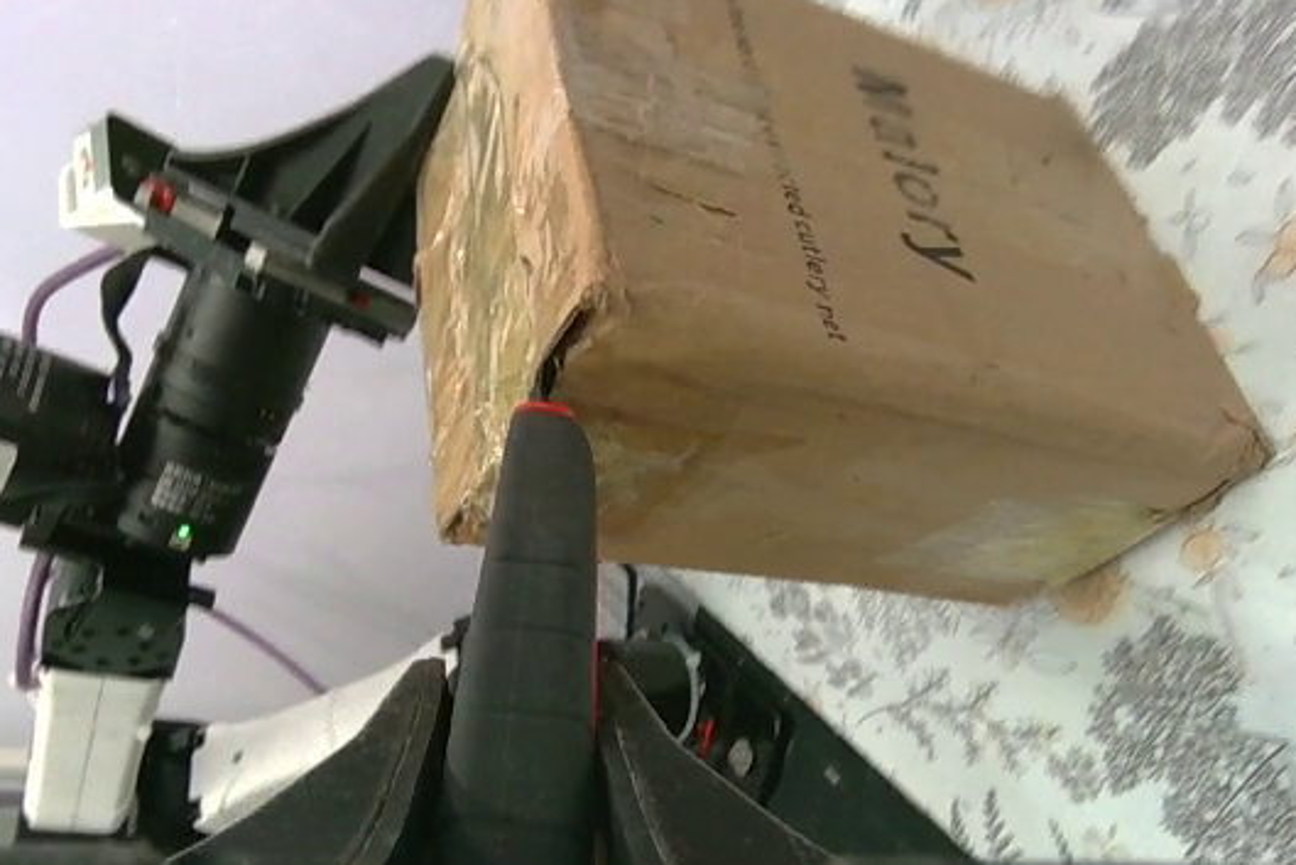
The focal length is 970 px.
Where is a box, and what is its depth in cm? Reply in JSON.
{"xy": [858, 317], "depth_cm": 21.9}
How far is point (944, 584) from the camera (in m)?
0.325
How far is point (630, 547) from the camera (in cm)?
27.5
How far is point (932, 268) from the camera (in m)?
0.240
